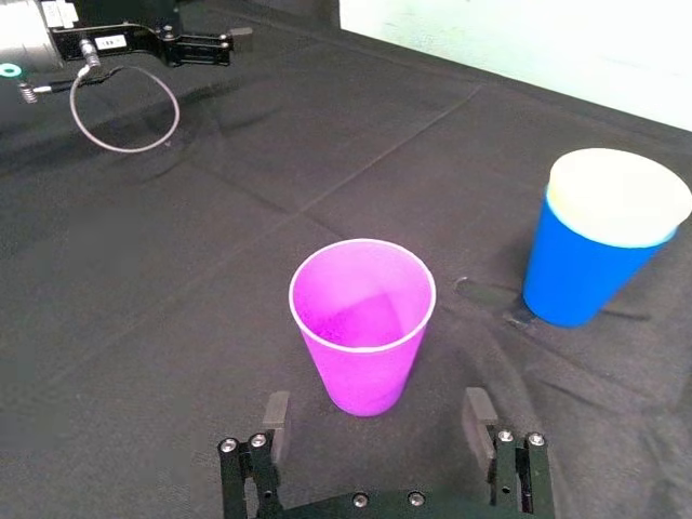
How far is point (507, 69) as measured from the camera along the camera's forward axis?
2.544ft

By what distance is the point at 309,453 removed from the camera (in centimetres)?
21.8

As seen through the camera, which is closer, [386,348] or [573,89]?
[386,348]

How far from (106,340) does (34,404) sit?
0.165 feet

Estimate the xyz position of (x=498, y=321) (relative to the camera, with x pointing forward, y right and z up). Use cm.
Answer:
(27.0, 9.5, -3.5)

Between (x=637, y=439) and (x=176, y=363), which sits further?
(x=176, y=363)

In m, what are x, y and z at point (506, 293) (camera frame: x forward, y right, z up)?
(0.286, 0.105, -0.018)

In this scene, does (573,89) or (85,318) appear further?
(573,89)

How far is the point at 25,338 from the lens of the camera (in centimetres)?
27.4

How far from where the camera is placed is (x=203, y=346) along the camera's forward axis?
0.873 feet

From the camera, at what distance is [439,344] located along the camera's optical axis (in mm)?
261

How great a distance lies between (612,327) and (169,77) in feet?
1.860

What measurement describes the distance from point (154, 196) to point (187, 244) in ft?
0.256

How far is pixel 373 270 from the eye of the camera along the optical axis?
0.709 feet

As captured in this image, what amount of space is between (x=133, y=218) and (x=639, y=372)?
1.240 feet

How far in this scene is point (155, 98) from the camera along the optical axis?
1.655ft

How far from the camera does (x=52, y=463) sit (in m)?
0.220

